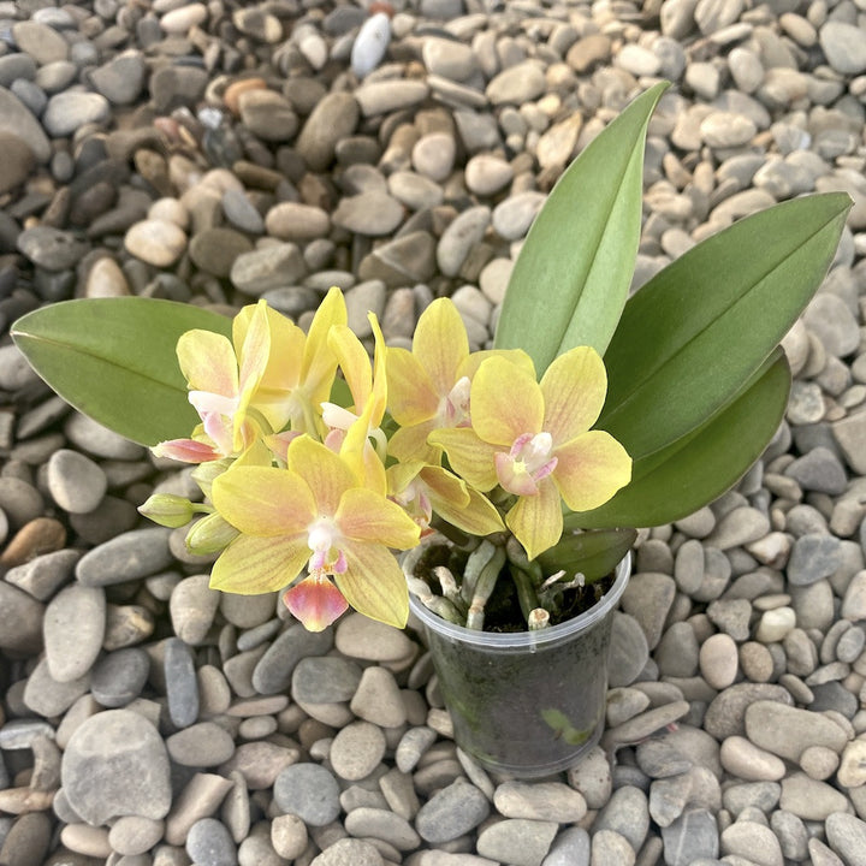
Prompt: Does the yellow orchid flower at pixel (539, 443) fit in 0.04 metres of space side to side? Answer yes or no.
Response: no

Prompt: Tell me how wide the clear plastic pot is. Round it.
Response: about 0.07 metres

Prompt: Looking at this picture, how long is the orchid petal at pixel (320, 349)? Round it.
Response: about 0.04 metres

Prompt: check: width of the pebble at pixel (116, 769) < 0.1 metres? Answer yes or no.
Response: yes

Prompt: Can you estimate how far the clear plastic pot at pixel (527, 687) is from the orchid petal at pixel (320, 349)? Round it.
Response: about 0.19 metres

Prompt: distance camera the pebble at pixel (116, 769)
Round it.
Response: about 0.63 metres

